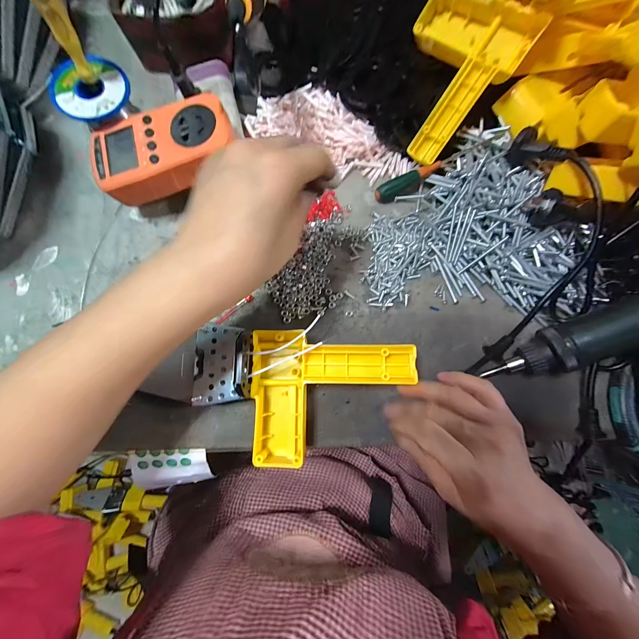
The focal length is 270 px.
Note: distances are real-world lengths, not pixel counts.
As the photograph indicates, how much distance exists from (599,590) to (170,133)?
495 mm

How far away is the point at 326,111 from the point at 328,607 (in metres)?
0.44

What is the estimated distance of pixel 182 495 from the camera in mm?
363

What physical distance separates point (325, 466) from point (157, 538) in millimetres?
244

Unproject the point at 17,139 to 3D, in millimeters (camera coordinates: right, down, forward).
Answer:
(-290, -173, 258)

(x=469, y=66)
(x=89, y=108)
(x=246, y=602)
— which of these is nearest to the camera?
(x=246, y=602)

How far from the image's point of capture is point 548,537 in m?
0.19

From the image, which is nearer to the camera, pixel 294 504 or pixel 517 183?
pixel 517 183

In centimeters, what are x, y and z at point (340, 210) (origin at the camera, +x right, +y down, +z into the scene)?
(2.3, -12.1, 29.9)

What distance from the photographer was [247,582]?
0.654 ft

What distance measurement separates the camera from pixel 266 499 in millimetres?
326

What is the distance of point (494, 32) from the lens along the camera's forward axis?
0.902 feet

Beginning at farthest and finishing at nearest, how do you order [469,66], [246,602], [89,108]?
[469,66] → [89,108] → [246,602]

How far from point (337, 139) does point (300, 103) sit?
2.24 inches

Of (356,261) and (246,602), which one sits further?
(356,261)

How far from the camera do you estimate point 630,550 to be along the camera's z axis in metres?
1.06

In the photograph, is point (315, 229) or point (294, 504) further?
point (294, 504)

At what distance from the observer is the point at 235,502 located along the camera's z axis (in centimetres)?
32.7

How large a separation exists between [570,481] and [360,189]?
56.18 inches

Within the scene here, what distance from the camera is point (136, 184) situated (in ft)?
0.79

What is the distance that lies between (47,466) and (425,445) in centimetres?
24.0

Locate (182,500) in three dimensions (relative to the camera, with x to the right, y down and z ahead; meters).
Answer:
(-0.184, 0.243, 0.360)

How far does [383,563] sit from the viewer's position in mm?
267
